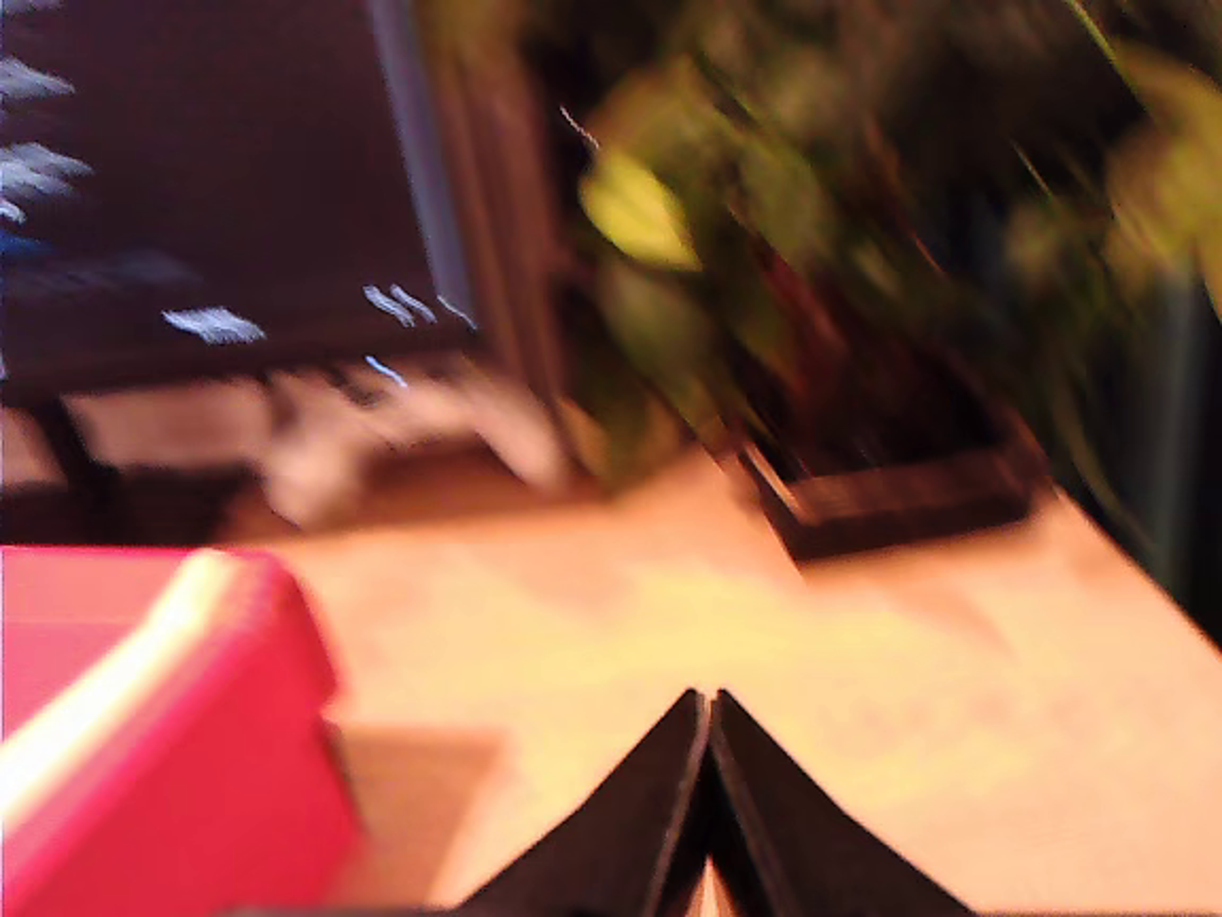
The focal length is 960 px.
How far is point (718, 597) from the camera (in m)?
0.44
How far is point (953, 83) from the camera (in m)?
0.36
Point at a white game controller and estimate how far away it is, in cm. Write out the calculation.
Pixel: (312, 468)
Edge pixels: (262, 457), (545, 414)
Span in the image = sqrt((545 - 262)**2 + (457 - 414)**2) = 286 px
True span ~ 16.1 cm
Distance = focal length * true span / span in the image = 960 * 16.1 / 286 = 54.0 cm
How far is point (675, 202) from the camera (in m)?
0.38
